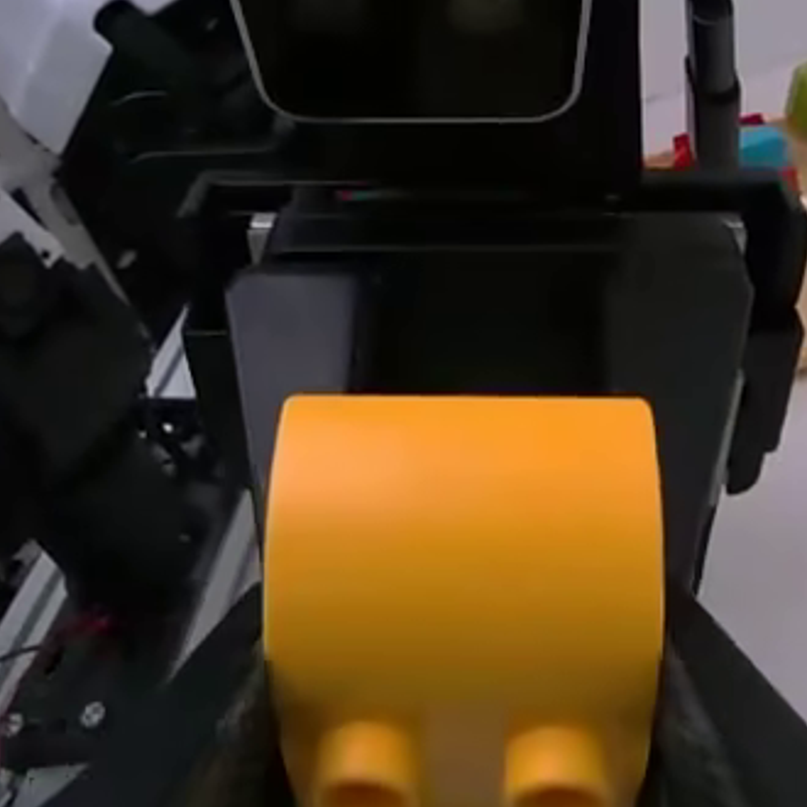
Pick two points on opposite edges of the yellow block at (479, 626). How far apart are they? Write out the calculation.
Physical size: about 3.1 cm
Endpoints: (265, 626), (661, 626)
Apparent size = 661 - 265 = 396 px
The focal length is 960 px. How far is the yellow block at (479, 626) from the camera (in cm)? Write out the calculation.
Depth = focal length * physical size / apparent size = 960 * 3.1 / 396 = 7.5 cm
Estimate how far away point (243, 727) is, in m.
0.071
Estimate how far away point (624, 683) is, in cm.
7.6
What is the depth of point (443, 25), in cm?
11.3
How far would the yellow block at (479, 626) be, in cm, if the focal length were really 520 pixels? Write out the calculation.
Depth = focal length * physical size / apparent size = 520 * 3.1 / 396 = 4.1 cm
